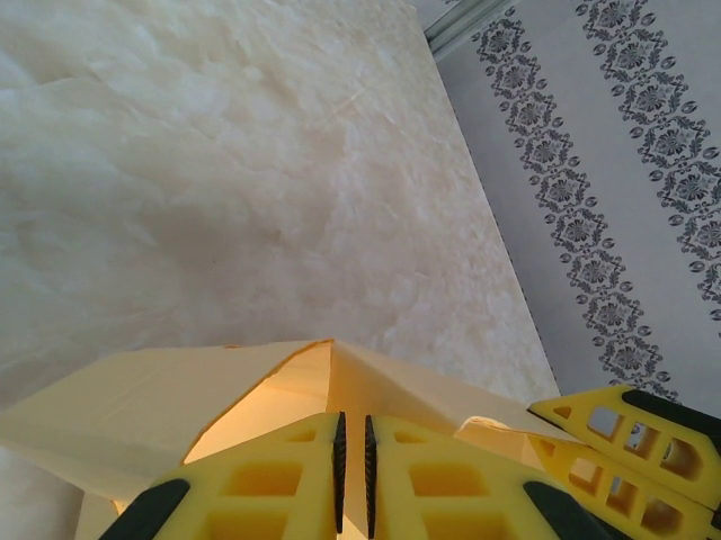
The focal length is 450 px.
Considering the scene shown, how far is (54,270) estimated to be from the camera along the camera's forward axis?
0.186m

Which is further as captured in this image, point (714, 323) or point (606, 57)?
point (606, 57)

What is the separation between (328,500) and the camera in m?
0.062

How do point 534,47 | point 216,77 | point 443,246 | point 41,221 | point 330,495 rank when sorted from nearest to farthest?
point 330,495
point 41,221
point 216,77
point 443,246
point 534,47

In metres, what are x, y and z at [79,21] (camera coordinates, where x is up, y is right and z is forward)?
(0.134, -0.146, 0.233)

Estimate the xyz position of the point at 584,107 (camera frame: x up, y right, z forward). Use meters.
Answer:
(0.218, 0.303, 0.576)

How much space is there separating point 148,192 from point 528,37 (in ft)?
1.955

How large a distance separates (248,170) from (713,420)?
0.855 ft

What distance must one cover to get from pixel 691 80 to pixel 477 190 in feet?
0.866

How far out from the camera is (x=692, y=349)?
520 mm

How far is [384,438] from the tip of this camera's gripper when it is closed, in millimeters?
18

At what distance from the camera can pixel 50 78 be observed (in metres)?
0.212

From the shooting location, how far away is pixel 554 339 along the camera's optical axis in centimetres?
62.1

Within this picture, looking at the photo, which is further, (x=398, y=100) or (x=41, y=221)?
(x=398, y=100)

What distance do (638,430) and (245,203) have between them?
0.230m

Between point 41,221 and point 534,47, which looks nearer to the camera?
point 41,221

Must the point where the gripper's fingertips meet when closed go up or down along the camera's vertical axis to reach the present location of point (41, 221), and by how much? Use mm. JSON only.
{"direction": "up", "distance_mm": 57}

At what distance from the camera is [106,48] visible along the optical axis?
0.787ft

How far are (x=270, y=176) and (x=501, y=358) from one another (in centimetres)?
30.7

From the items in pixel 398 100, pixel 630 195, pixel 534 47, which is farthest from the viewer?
pixel 534 47

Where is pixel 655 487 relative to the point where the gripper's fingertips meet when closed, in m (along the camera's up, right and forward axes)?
(-0.034, 0.096, 0.046)

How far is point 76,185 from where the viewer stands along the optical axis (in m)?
0.204

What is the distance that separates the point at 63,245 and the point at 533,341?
1.634 ft

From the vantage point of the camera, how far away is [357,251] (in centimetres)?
34.3

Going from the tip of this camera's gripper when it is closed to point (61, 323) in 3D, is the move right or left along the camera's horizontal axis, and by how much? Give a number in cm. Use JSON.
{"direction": "left", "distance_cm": 12.1}

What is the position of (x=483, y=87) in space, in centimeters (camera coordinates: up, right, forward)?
(27.9, 19.6, 65.9)

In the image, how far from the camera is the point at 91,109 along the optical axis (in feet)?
0.729
